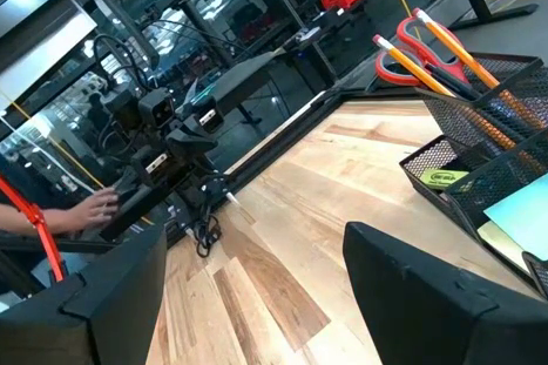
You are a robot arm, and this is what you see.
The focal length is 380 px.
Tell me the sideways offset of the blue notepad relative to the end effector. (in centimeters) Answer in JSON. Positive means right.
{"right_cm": 20.5}
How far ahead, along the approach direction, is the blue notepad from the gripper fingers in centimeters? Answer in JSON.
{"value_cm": 13.3}
